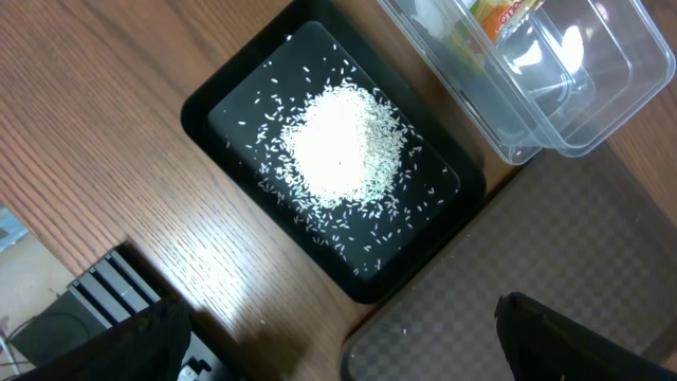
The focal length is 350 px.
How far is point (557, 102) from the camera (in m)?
0.39
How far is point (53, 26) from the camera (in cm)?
33.8
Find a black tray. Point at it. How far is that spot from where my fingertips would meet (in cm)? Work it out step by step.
Where the fingertips would meet: pixel (338, 312), depth ≈ 9.5 cm
Black tray: pixel (325, 41), depth ≈ 36.5 cm
Forward = object depth - fingertip depth = 36.5 - 9.5 = 27.0 cm
Right of the fingertips ≈ -1.7 cm
Down from the fingertips ≈ -19.2 cm
Distance = sqrt(forward^2 + right^2 + down^2) = sqrt(27.0^2 + (-1.7)^2 + (-19.2)^2) = 33.2 cm
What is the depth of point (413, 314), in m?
0.39
